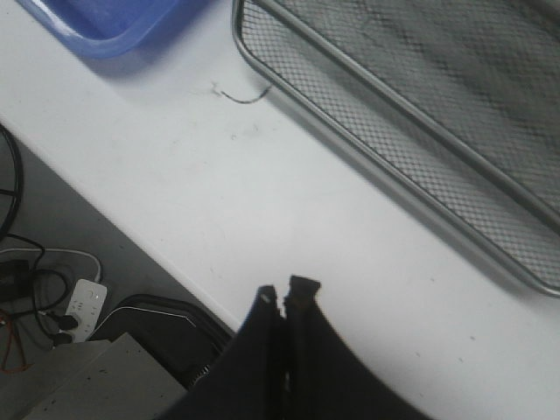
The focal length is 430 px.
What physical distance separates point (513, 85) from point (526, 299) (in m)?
0.13

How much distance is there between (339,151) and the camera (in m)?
0.28

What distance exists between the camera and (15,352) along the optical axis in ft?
3.55

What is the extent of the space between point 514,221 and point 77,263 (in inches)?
41.51

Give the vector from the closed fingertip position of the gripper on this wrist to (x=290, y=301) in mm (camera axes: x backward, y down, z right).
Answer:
(17, -9, 0)

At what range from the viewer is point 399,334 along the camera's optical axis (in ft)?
0.85

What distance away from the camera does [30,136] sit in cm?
30.0

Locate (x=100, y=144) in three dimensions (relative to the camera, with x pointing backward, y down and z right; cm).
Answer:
(-29.5, -3.8, -12.1)

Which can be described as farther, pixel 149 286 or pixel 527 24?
pixel 149 286

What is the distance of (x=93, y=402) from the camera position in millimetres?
667

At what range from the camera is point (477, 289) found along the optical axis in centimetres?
26.0

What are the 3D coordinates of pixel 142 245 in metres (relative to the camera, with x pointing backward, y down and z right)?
(-0.285, 0.030, -0.089)

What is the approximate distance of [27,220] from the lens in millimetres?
1115

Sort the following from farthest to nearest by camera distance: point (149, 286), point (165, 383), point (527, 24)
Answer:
point (149, 286), point (165, 383), point (527, 24)

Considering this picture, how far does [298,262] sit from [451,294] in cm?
9.4

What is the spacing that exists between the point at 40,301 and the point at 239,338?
3.870 ft

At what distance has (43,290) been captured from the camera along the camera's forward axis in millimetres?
1085

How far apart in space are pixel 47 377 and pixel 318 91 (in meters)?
0.73

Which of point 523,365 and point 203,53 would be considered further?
point 203,53

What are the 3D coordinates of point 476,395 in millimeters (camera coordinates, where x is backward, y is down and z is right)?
(-252, 114, 115)

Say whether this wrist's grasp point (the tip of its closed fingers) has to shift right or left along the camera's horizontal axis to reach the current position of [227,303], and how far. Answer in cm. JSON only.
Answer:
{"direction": "left", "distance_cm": 3.4}

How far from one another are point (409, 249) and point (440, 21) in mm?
150

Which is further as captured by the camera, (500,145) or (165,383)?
(165,383)

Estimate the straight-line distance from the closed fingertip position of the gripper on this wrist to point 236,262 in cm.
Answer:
16.2

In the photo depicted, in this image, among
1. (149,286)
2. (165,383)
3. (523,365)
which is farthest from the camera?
(149,286)

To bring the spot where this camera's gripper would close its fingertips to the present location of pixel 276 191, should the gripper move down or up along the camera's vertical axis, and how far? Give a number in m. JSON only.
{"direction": "up", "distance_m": 0.038}

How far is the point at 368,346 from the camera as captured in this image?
0.857ft
